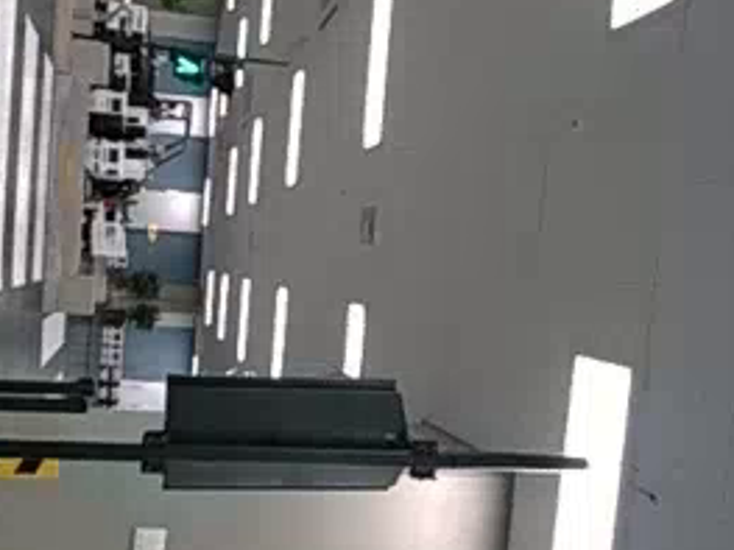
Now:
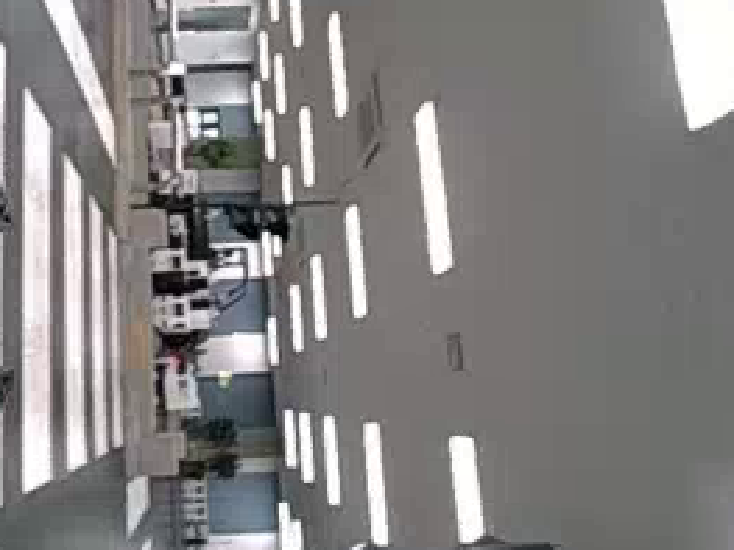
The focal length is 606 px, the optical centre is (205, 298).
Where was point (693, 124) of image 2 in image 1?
[614, 22]
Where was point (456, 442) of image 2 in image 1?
[352, 309]
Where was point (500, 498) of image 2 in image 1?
[380, 362]
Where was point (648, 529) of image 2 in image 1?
[488, 388]
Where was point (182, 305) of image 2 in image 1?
[117, 151]
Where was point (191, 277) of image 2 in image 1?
[129, 124]
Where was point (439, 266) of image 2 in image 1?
[370, 140]
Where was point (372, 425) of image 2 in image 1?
[283, 289]
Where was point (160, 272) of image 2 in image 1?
[98, 113]
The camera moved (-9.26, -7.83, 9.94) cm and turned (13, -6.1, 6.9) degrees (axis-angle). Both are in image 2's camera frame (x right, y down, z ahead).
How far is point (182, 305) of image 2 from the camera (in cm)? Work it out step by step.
Match in image 1: (117, 151)
Lens distortion: small
Without the rotation = (117, 151) rotated by (-13, 6.1, -6.9) degrees = (175, 299)
Disparity in x = 175 - 182 = -7 px, too small to triangulate
Depth by eye ≈ 847.2 cm
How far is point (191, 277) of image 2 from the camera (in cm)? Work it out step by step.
Match in image 1: (129, 124)
Lens distortion: small
Without the rotation = (129, 124) rotated by (-13, 6.1, -6.9) degrees = (184, 273)
Disparity in x = 184 - 191 = -7 px, too small to triangulate
Depth by eye ≈ 836.4 cm
